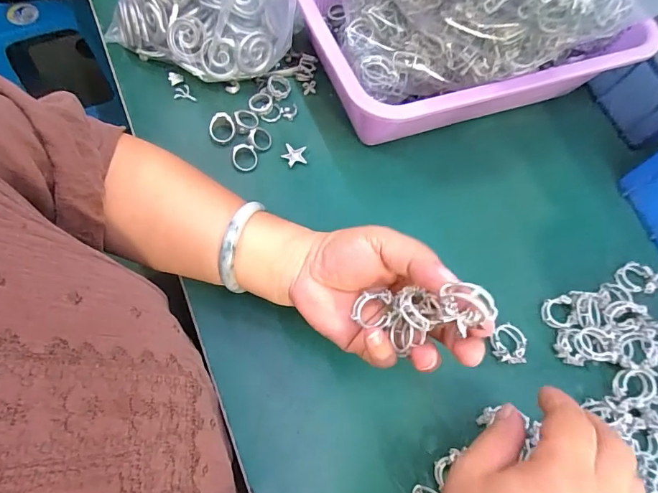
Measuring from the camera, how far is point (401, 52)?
359 millimetres

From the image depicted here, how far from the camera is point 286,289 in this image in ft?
0.90

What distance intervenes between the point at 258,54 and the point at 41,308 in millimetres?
316

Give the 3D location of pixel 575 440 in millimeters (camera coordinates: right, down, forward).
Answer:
(114, 93, 206)

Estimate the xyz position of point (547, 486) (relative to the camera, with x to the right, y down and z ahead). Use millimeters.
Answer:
(95, 107, 191)

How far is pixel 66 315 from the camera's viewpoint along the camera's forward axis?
170mm

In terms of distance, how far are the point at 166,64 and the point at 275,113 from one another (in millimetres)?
125

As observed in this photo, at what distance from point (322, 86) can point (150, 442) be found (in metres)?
0.37

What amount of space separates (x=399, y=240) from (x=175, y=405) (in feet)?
0.51

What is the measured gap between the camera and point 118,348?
0.18 m

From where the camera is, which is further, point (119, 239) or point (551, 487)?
point (119, 239)

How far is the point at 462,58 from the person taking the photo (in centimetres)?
34.3

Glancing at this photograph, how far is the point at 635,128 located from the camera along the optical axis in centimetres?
45.4

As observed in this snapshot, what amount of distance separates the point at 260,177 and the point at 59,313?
0.24 meters

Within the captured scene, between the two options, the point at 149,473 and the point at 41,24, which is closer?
the point at 149,473

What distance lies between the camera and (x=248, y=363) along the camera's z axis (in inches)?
12.44

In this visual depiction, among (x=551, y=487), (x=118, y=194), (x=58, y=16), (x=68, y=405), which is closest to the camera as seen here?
(x=68, y=405)

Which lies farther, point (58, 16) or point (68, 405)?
point (58, 16)

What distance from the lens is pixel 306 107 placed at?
1.374 ft

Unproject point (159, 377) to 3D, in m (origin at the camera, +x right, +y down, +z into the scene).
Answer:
(-0.088, 0.068, 0.199)

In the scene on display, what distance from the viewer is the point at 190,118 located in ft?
1.25

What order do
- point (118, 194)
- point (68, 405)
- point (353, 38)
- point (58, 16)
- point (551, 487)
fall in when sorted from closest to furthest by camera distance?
point (68, 405) → point (551, 487) → point (118, 194) → point (353, 38) → point (58, 16)

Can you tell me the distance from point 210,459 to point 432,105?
298mm
